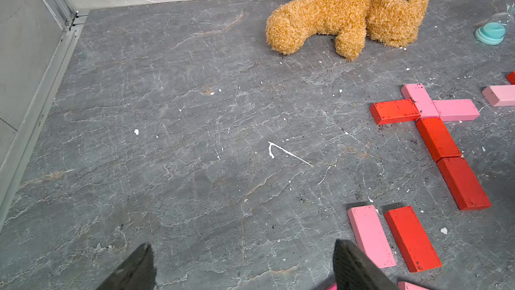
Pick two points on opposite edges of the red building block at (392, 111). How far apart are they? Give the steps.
Physical span ≈ 6.6 cm
Endpoints: (372, 114), (417, 109)
Span in pixels = √((417 - 372)² + (114 - 109)²) = 45 px
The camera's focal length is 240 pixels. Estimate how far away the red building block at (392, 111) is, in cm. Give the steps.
Distance from the camera = focal length × physical span / span in pixels = 240 × 6.6 / 45 = 35.2 cm
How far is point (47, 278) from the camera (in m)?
0.261
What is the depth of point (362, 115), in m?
0.366
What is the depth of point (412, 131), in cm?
34.9
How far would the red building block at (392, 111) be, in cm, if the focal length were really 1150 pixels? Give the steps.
Distance from the camera = focal length × physical span / span in pixels = 1150 × 6.6 / 45 = 168.7 cm
